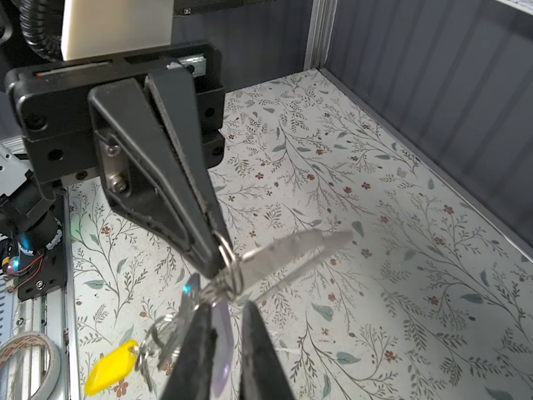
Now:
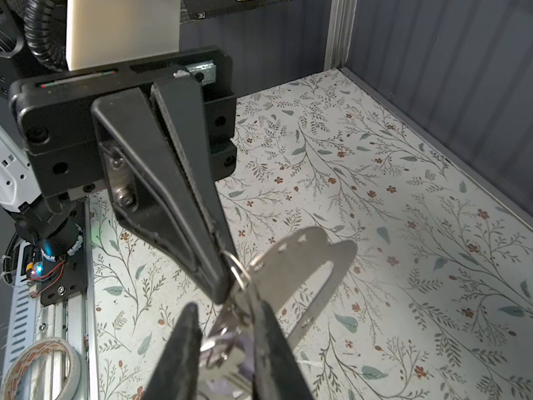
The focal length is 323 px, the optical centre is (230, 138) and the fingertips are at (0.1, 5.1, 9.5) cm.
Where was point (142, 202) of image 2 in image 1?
[135, 188]
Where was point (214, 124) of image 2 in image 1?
[205, 115]
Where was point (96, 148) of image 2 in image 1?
[91, 136]
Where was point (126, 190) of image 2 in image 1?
[119, 176]
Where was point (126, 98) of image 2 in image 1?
[122, 87]
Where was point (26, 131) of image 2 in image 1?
[24, 118]
